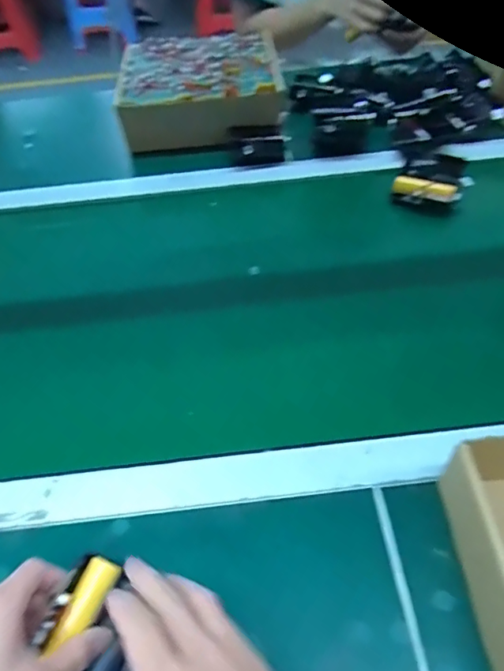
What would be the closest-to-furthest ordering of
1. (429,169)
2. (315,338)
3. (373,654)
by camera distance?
(373,654) < (315,338) < (429,169)

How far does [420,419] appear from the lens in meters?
0.527

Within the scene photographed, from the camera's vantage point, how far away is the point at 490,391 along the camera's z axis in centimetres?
51.6

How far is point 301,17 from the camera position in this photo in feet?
3.099

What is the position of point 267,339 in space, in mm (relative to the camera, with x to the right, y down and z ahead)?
(16, 4, 508)

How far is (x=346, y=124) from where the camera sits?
0.679 meters

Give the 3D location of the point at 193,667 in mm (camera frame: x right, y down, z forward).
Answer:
(-28, 161, 243)

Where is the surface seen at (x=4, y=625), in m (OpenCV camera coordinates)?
(-0.148, 0.174, 0.301)

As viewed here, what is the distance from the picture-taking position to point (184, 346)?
0.535 metres

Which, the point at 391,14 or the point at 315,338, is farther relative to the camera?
the point at 391,14

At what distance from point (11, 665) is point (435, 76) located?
876 mm

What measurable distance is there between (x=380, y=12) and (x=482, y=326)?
605 mm

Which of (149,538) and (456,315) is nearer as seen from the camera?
(149,538)

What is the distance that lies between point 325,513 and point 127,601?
0.176 m

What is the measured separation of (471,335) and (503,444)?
0.373ft

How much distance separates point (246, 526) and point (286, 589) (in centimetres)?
5.5

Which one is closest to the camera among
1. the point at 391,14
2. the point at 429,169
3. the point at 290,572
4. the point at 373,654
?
the point at 373,654

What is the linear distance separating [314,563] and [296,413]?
6.28 inches

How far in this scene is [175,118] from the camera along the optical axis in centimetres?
69.8

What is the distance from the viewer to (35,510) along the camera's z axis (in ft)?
1.372

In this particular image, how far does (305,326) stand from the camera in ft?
1.682

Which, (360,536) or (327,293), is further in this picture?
(327,293)

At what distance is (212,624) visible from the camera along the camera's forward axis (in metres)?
0.268
